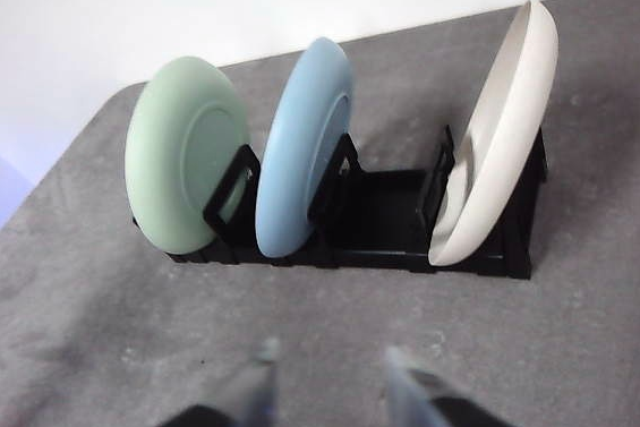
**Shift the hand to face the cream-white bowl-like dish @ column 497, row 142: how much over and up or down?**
9.4 cm to the right; 2.9 cm up

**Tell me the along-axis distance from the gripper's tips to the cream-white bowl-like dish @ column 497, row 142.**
~18.0 cm

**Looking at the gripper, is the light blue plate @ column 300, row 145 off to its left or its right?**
left

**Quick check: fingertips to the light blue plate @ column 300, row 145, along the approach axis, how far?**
~26.4 cm

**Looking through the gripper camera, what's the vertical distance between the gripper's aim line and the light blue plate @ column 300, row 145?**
1.5 cm up

